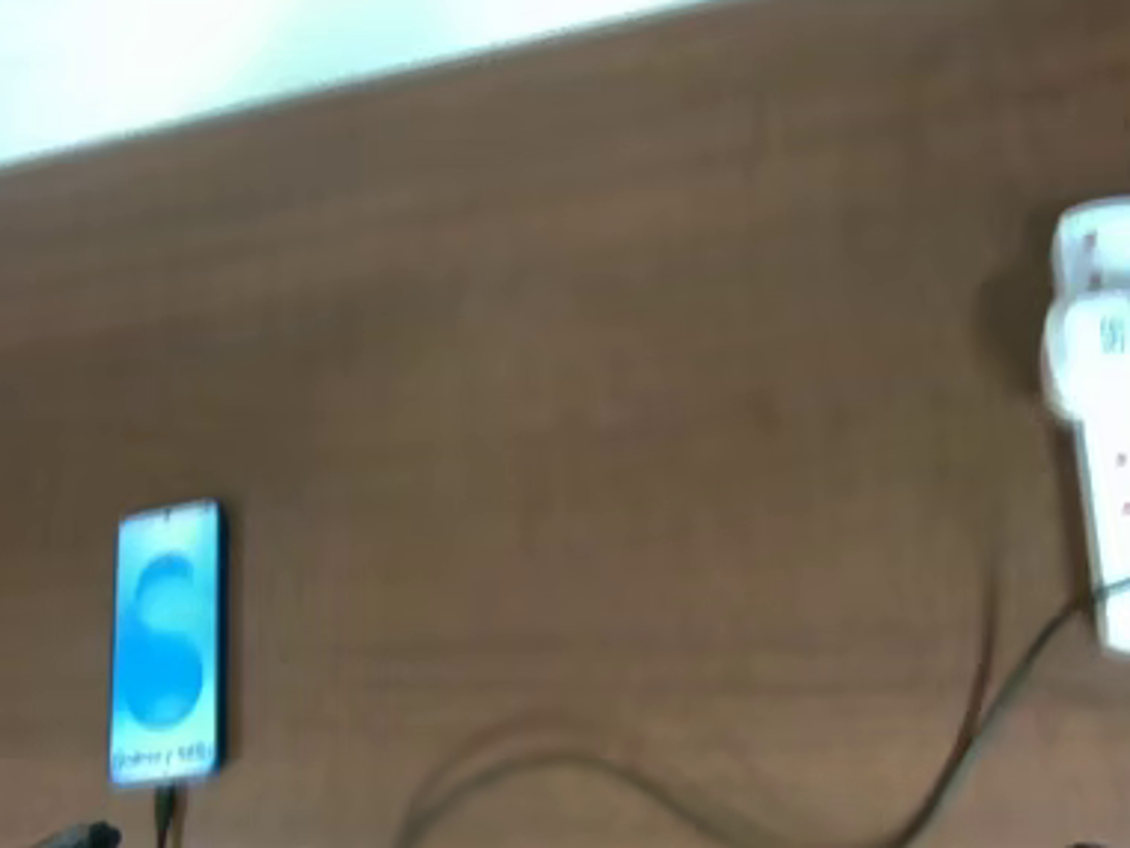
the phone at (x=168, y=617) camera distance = 0.560 m.
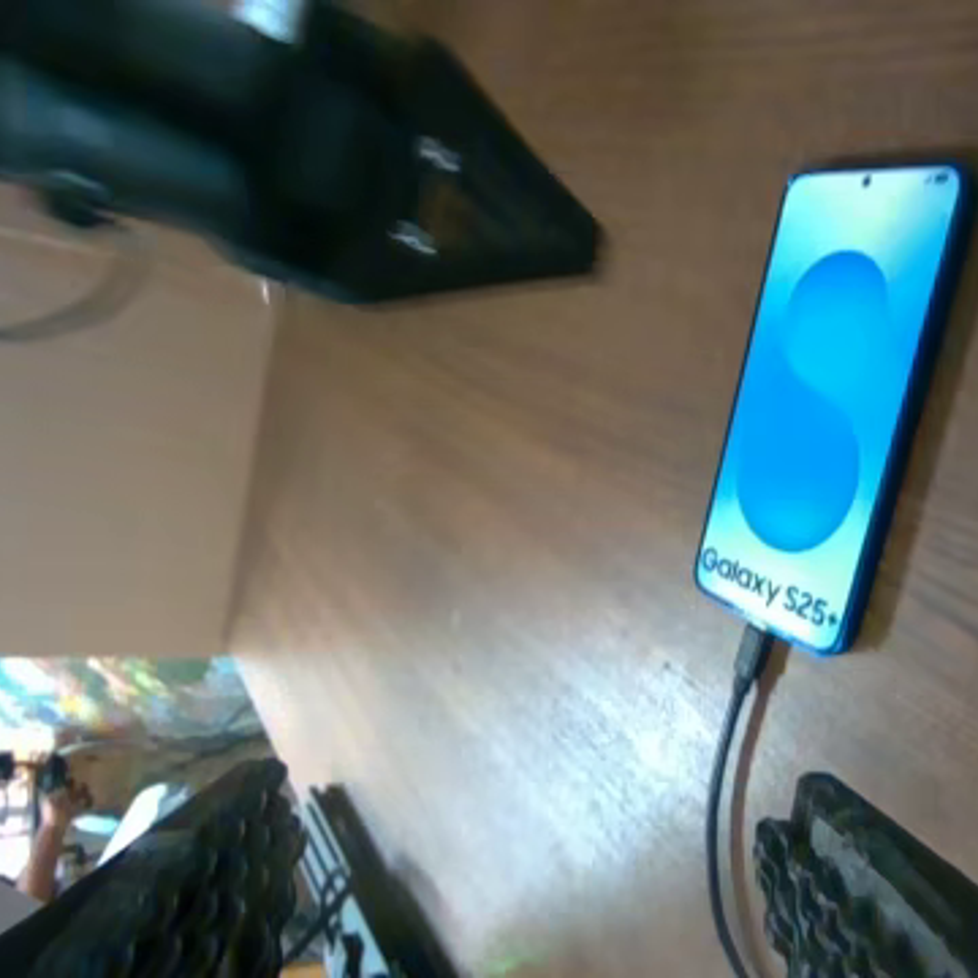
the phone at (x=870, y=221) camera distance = 0.287 m.
